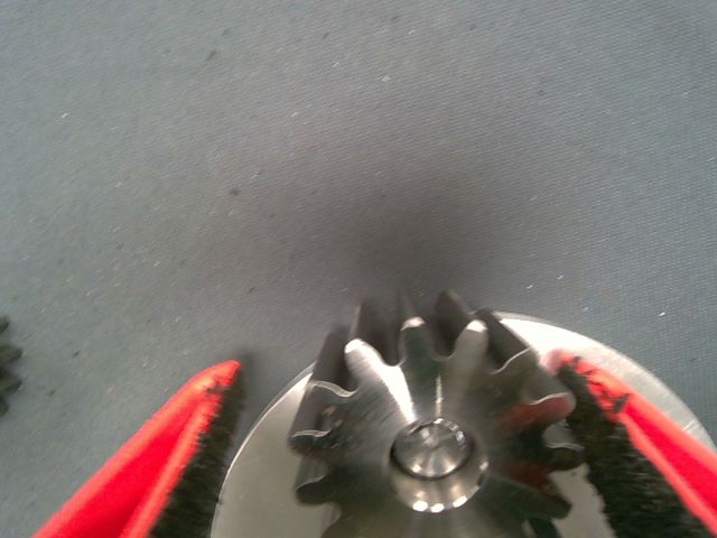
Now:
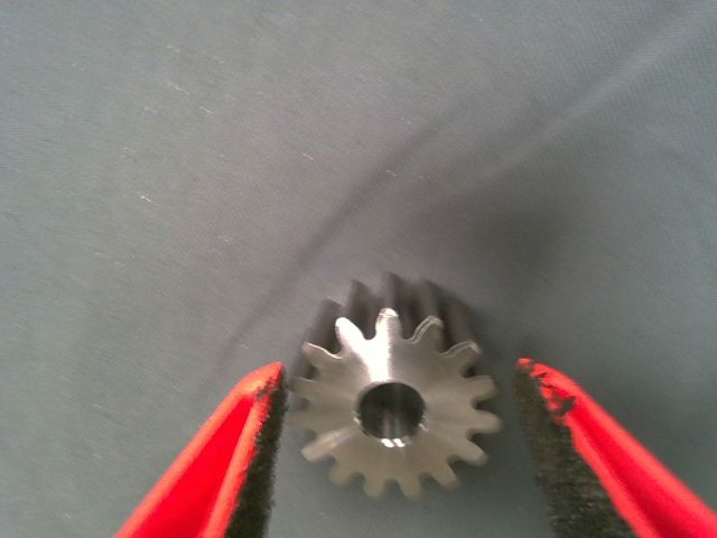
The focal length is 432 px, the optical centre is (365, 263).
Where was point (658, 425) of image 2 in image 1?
out of view
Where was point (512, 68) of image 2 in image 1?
out of view
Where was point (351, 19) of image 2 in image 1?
out of view
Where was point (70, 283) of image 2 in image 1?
out of view
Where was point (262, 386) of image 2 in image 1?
on the gripper
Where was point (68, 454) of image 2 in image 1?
out of view
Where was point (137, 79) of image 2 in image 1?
out of view
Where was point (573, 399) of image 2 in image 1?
on the gripper
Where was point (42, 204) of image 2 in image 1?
out of view
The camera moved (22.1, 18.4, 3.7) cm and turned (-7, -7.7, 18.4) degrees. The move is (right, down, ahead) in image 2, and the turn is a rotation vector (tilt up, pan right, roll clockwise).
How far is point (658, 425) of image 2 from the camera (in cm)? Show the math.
In image 1: out of view, so can't triangulate
Depth ≈ 13.5 cm
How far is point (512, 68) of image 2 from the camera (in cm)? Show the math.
In image 1: out of view, so can't triangulate
Depth ≈ 10.7 cm
